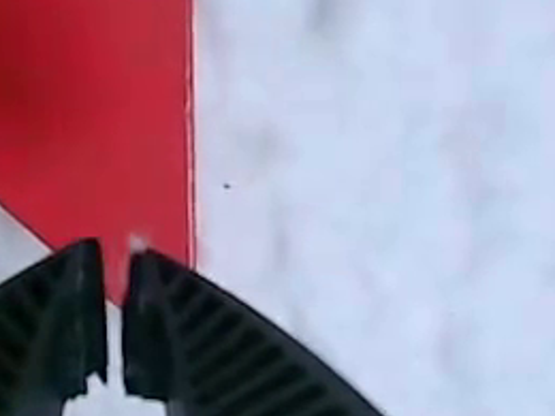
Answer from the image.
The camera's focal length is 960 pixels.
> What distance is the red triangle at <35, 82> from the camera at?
5.8 inches.
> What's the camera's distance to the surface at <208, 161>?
6.5 inches.
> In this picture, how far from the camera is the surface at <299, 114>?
6.4 inches.
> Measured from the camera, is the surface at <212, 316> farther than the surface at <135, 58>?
No.
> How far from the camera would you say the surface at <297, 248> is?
6.8 inches.
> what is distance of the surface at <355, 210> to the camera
6.7 inches.
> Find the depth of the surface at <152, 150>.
6.1 inches.
